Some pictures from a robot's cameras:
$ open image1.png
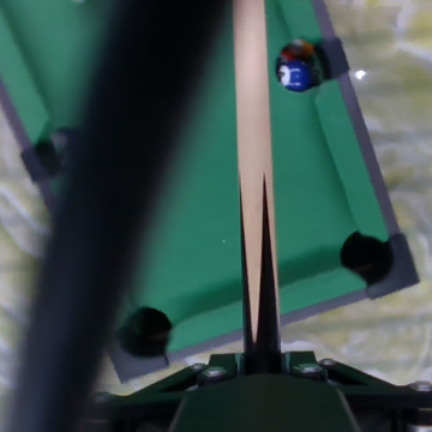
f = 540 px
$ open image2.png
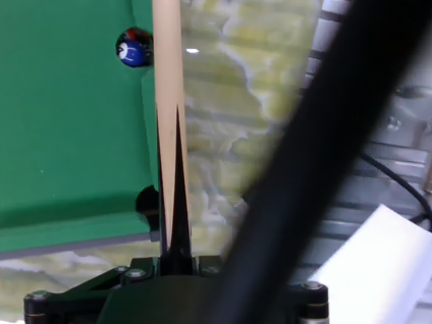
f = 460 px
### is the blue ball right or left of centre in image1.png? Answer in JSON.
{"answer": "right"}

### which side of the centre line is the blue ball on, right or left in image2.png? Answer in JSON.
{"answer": "left"}

